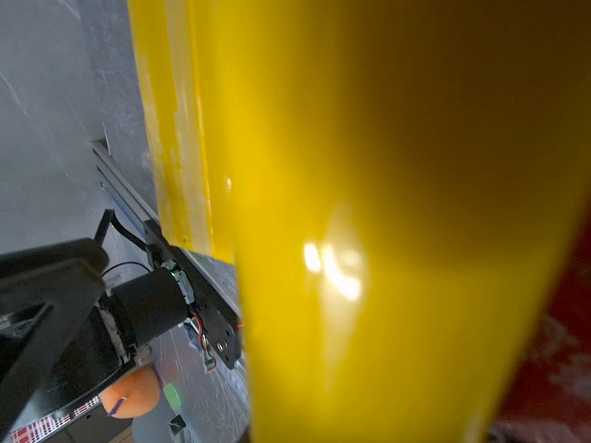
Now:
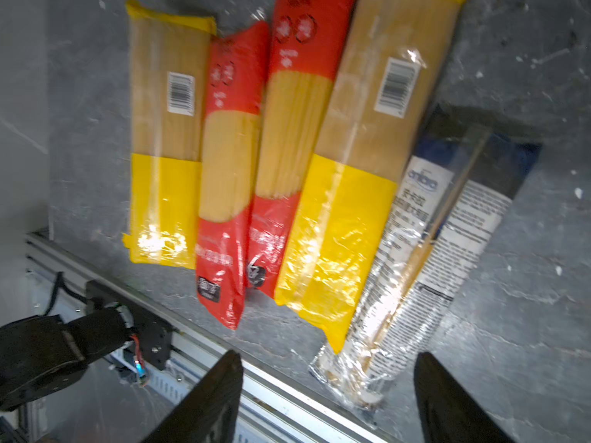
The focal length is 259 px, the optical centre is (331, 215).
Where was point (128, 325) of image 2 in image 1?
[188, 300]
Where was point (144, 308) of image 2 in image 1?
[205, 280]
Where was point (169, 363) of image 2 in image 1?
[238, 363]
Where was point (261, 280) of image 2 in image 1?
out of view
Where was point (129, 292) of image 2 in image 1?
[189, 252]
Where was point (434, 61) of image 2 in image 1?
out of view
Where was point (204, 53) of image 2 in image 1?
out of view
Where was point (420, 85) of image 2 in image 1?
out of view
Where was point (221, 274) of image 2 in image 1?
hidden
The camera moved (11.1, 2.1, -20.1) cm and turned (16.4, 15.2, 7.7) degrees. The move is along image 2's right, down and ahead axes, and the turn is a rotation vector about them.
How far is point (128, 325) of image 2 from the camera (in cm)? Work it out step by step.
In image 1: (188, 300)
Lens distortion: small, but non-square pixels can throw off triangulation
Depth ≈ 39.9 cm
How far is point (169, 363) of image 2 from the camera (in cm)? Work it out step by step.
In image 1: (238, 363)
Lens distortion: small, but non-square pixels can throw off triangulation
Depth ≈ 38.4 cm
